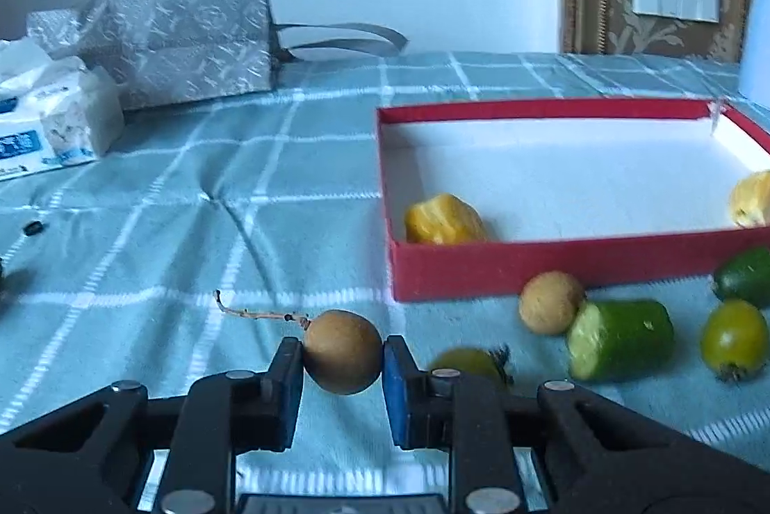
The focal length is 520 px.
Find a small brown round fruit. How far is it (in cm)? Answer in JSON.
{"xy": [341, 350], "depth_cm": 14.2}
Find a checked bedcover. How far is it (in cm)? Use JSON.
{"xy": [153, 250], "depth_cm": 31.1}
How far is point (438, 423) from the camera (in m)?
0.097
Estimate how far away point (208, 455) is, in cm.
7.3
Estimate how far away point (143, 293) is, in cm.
27.3
